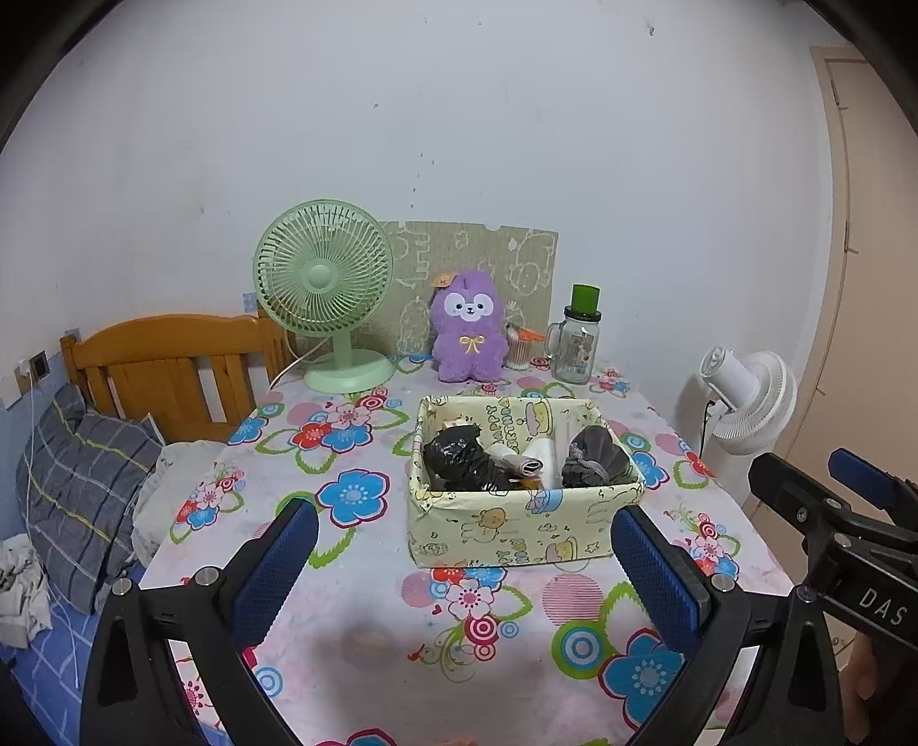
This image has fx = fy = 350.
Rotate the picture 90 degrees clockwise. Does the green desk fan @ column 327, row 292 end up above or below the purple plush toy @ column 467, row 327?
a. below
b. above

b

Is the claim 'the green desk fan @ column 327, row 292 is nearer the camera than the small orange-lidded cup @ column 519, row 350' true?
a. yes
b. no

a

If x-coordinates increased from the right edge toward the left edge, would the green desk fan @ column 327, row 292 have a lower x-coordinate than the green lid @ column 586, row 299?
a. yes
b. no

b

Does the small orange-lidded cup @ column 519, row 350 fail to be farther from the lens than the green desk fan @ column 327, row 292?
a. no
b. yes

a

